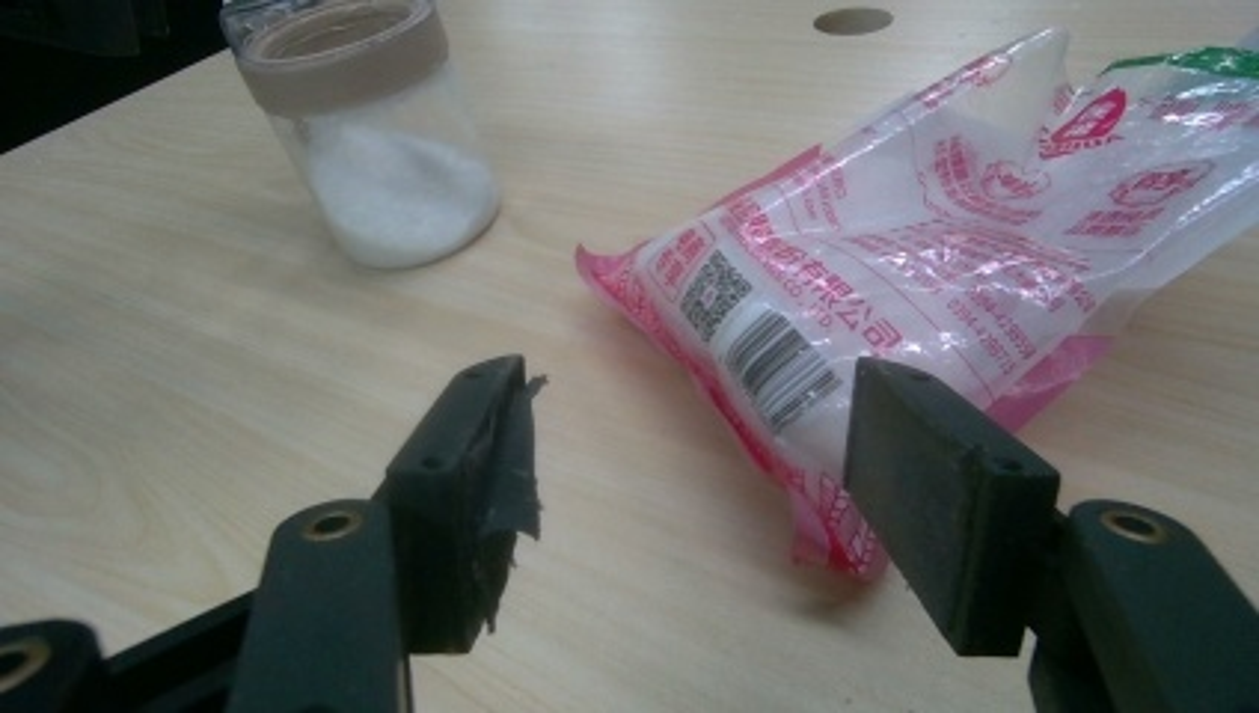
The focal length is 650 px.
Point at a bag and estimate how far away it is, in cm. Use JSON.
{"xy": [919, 254], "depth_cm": 16.4}
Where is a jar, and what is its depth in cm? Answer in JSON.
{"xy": [378, 147], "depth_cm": 25.1}
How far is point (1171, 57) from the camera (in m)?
0.194
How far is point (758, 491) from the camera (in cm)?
18.4
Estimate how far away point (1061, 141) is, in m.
0.199
